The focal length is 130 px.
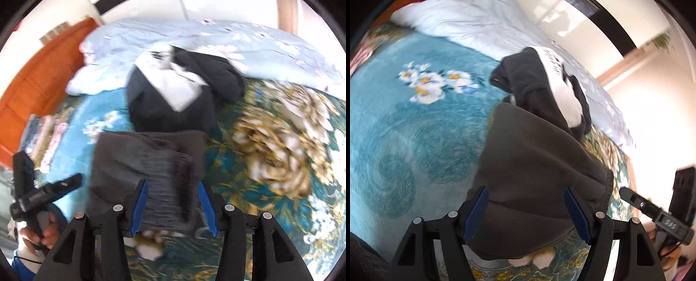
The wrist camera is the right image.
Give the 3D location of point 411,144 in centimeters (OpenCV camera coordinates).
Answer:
(-22.8, -1.4, 19.4)

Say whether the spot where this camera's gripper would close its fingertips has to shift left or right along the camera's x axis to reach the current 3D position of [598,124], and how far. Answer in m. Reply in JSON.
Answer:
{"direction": "right", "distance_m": 0.372}

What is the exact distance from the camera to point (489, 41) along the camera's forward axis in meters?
0.381

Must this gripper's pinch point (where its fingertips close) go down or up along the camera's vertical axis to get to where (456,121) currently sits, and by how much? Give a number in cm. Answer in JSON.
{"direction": "up", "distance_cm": 10.4}

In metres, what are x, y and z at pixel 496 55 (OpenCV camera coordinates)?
(-0.100, -0.343, 0.374)

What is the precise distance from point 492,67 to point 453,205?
427mm

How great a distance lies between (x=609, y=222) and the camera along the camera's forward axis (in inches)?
2.40

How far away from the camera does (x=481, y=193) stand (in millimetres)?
97

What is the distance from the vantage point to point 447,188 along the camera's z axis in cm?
21.1

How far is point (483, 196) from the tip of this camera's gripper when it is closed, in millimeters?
46

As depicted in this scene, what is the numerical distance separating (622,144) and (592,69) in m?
1.189

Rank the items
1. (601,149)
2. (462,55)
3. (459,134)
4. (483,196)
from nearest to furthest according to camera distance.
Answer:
(483,196), (459,134), (462,55), (601,149)

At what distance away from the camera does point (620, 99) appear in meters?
1.751

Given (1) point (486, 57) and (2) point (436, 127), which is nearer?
(2) point (436, 127)

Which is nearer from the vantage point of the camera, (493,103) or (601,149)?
(493,103)

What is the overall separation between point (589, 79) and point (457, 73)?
1.109 meters

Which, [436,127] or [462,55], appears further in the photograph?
[462,55]

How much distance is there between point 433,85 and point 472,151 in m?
0.221

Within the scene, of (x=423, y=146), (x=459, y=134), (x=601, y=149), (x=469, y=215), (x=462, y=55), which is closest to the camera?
(x=469, y=215)

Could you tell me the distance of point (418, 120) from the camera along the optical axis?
217mm

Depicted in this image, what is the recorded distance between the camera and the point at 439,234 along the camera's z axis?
0.054m

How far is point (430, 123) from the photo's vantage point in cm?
23.2

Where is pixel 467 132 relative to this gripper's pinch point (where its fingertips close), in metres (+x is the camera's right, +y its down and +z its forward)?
(-0.127, -0.076, 0.145)

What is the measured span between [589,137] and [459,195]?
536 millimetres

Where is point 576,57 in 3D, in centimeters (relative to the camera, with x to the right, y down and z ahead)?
(64.3, -116.3, 125.8)

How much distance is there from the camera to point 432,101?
0.247 meters

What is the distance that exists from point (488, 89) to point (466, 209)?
35.6cm
